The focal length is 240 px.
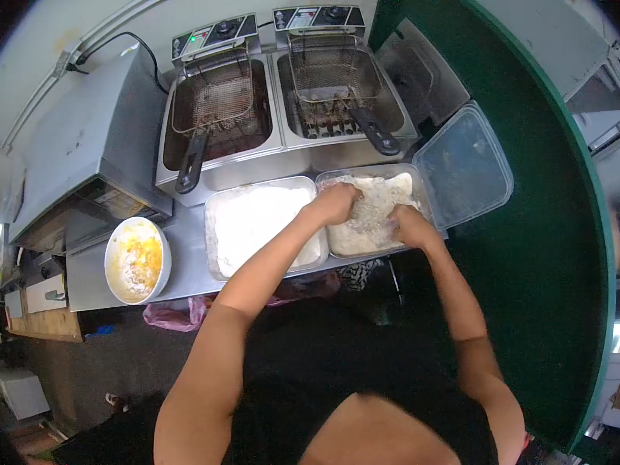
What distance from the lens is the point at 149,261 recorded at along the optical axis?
492 mm

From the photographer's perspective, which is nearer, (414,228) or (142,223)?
(414,228)

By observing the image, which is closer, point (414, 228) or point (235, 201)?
point (414, 228)

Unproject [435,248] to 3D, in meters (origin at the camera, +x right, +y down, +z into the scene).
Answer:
(0.204, 0.026, 0.351)

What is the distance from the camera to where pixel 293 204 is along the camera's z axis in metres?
0.528

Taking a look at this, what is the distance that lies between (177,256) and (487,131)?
27.90 inches

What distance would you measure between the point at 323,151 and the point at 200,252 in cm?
37.6

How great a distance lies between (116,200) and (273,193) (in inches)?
13.70

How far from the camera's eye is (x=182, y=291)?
0.493 meters

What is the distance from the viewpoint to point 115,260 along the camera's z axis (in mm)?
459

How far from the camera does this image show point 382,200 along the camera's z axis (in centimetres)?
52.2

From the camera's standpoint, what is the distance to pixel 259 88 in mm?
512

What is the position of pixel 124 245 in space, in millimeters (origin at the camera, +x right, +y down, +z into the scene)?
(-480, 30, 476)

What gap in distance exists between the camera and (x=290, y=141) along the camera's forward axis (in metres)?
0.410

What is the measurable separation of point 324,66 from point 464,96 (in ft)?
1.184

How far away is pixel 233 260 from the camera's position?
0.489 meters

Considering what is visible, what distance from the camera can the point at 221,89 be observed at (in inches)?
19.75

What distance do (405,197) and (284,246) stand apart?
1.095 feet

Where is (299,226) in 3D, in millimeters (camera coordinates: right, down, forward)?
(-16, -9, 368)

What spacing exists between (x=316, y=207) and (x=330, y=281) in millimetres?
364
